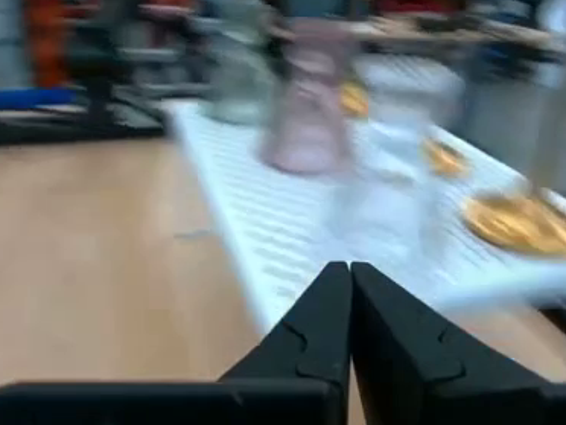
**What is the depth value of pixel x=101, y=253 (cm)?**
about 48.3cm

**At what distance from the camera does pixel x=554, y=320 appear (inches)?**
about 16.5in

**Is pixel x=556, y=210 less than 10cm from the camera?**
no

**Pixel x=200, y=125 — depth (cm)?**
about 40.2cm

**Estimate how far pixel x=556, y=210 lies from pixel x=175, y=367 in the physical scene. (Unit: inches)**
about 10.7in

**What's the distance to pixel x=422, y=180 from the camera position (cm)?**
about 22.0cm

